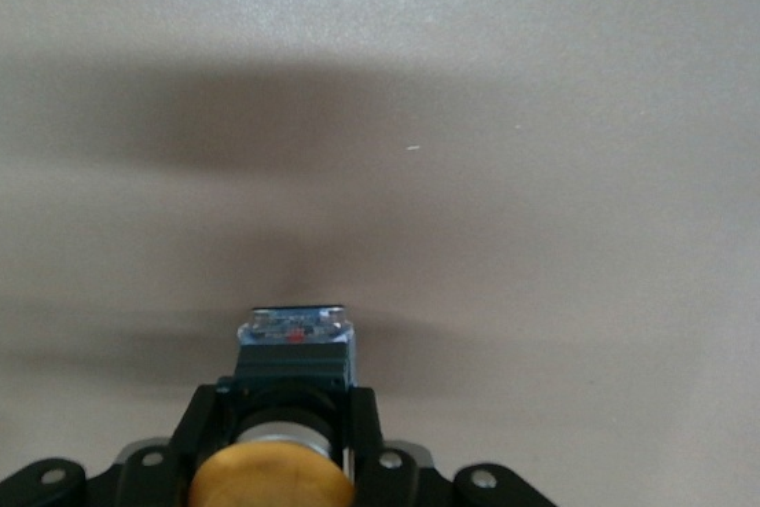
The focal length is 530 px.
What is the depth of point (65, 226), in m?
0.173
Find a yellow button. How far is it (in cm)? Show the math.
Location: (272, 495)
Edges: (191, 484), (353, 484)
Span in the image = 353 - 191 = 162 px
Physical span ~ 3.5 cm
Depth = focal length * physical span / span in the image = 530 * 3.5 / 162 = 11.5 cm
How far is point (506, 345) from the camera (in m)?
0.191
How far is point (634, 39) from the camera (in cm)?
16.1
